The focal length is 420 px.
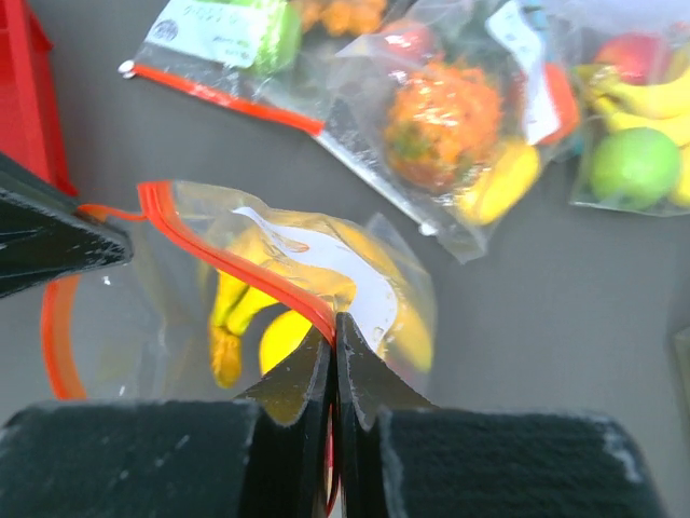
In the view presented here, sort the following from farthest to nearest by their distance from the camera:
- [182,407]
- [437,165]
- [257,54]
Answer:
1. [257,54]
2. [437,165]
3. [182,407]

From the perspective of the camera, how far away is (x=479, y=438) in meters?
0.03

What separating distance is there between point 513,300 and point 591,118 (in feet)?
0.72

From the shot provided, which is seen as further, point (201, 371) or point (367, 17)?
point (367, 17)

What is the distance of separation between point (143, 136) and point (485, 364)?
41.1cm

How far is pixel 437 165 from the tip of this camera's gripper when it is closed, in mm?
231

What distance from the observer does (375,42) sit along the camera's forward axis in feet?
1.10

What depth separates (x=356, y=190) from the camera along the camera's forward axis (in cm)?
43.9

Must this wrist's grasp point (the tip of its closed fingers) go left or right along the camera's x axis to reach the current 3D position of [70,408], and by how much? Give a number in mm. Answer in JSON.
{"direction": "left", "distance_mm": 18}

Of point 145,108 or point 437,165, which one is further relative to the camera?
point 145,108

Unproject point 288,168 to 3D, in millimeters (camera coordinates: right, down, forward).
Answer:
(-59, -97, 439)

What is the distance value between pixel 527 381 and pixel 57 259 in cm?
38.9

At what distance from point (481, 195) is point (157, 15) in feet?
1.36

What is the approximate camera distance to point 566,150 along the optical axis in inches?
17.85

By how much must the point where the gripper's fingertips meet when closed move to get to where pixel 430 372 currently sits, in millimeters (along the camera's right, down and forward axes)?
(84, 83, 245)

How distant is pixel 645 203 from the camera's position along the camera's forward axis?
1.354ft

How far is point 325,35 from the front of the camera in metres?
0.45

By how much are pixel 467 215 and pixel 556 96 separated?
0.15 m

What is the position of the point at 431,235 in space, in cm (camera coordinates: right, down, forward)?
(8.9, -2.7, 43.3)

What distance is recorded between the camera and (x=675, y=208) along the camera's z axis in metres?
0.43

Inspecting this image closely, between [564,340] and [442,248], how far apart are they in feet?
0.49

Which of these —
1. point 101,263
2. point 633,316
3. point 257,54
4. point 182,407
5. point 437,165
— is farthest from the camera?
point 633,316

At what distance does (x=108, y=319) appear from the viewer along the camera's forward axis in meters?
0.38

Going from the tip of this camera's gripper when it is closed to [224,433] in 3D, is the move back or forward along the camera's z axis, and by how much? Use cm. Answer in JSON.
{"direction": "back", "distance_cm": 11.6}

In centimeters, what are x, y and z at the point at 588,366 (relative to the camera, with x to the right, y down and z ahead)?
(23.9, 10.2, 41.2)

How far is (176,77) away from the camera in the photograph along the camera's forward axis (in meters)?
0.43

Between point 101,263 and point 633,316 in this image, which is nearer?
point 101,263
